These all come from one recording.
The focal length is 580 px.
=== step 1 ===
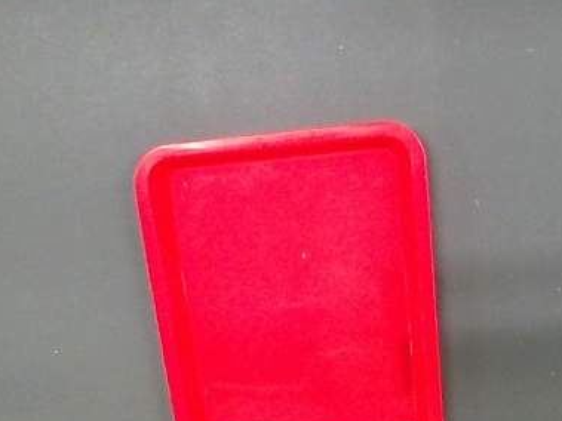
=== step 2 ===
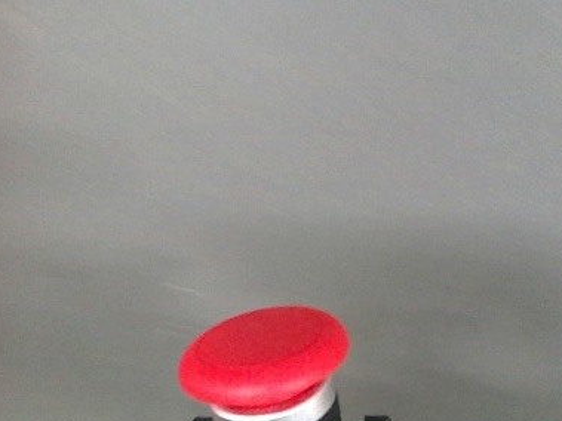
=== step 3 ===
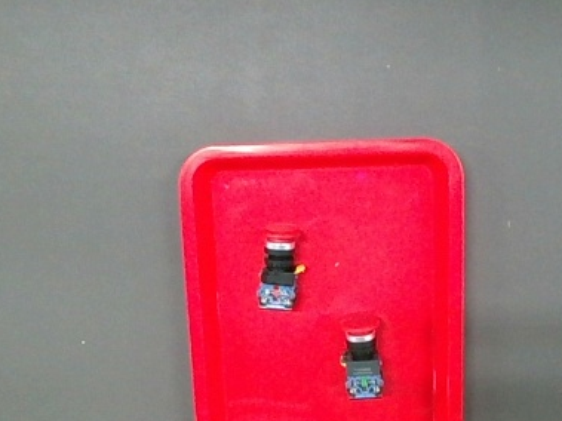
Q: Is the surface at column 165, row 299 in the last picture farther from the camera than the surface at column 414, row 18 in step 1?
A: Yes
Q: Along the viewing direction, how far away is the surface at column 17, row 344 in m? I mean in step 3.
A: 0.622 meters
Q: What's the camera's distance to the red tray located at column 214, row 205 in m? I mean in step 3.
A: 0.577 meters
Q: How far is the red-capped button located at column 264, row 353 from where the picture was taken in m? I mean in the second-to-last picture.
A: 0.130 meters
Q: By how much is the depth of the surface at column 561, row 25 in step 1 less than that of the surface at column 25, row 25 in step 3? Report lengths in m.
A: 0.095 meters
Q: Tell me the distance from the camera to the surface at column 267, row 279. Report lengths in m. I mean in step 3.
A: 0.549 meters
